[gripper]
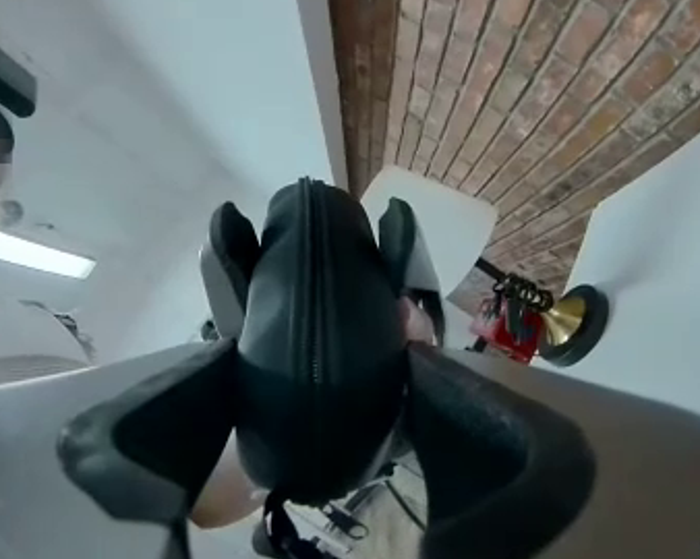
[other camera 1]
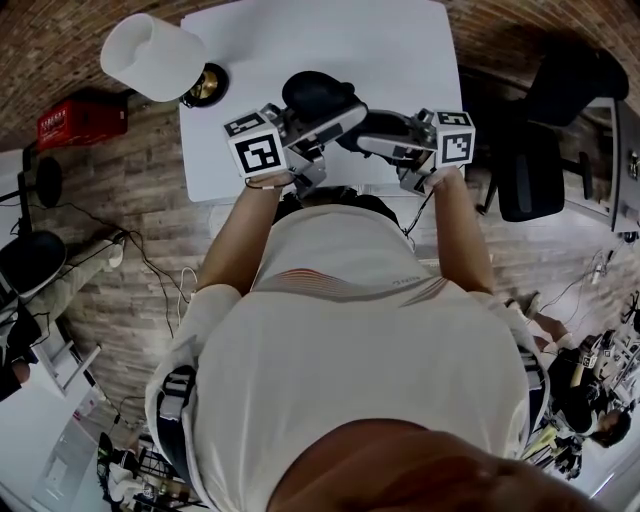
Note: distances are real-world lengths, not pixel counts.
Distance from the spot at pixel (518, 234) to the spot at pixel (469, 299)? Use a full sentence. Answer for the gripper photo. The distance of the spot at pixel (469, 299) from the spot at pixel (518, 234) is about 1.19 m.
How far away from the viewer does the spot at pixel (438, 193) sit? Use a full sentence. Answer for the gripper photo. In camera coordinates, the spot at pixel (438, 193) has a depth of 0.42 m.
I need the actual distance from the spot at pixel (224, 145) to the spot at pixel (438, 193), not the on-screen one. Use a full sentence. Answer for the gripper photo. The distance of the spot at pixel (224, 145) from the spot at pixel (438, 193) is about 2.01 m.
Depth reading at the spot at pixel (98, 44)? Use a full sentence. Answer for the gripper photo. Seen from the camera, the spot at pixel (98, 44) lies at a depth of 1.12 m.
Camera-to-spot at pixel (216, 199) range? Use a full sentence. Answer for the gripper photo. Seen from the camera, the spot at pixel (216, 199) lies at a depth of 2.87 m.
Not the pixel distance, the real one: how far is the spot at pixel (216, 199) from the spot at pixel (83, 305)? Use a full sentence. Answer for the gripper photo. The vector from the spot at pixel (216, 199) to the spot at pixel (83, 305) has a length of 1.82 m.
